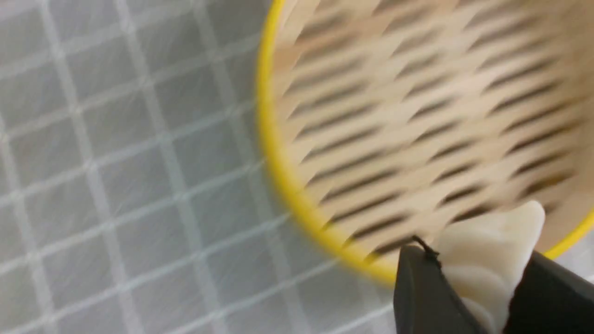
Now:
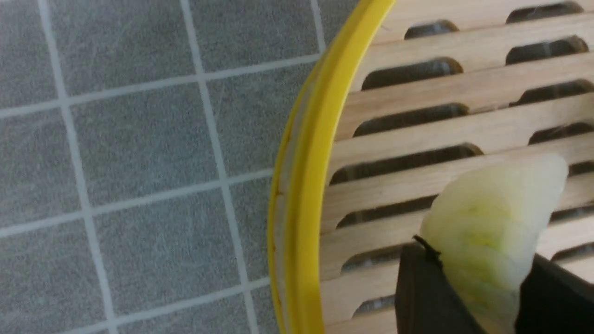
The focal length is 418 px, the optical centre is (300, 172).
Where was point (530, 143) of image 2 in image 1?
[393, 57]
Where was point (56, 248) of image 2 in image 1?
[145, 160]
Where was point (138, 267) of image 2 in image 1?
[189, 164]
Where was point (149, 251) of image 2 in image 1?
[193, 155]
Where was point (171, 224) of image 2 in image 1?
[203, 139]
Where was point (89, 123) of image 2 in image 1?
[152, 93]
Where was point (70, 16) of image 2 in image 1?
[133, 40]
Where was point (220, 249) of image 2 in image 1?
[232, 149]
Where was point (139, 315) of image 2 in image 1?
[194, 189]
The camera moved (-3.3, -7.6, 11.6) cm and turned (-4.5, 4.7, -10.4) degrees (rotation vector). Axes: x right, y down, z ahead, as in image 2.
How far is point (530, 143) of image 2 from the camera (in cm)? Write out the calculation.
In image 1: (393, 57)
Lens distortion: small
Corrected for the turn = (393, 57) rotated by (4.5, -4.7, 10.4) degrees = (382, 39)
Shift in x = 382 - 530 = -148 px
Pixels from centre = 382 - 300 = 82 px
Depth = (focal length * move right - pixels from centre * move ahead) / shift = (418 * (-3.3) - 82 * 11.6) / (-148) = (-1379.4 - 951.2) / (-148) = -2330.6 / (-148) = 15.7 cm
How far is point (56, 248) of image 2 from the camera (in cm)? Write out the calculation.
In image 1: (145, 160)
Lens distortion: small
Corrected for the turn = (145, 160) rotated by (4.5, -4.7, 10.4) degrees = (111, 94)
Shift in y = 94 - 248 = -154 px
Pixels from centre = 94 - 172 = -78 px
Depth = (focal length * move down - pixels from centre * move ahead) / shift = (418 * (-7.6) - (-78) * 11.6) / (-154) = (-3176.8 - (-904.8)) / (-154) = -2272 / (-154) = 14.8 cm
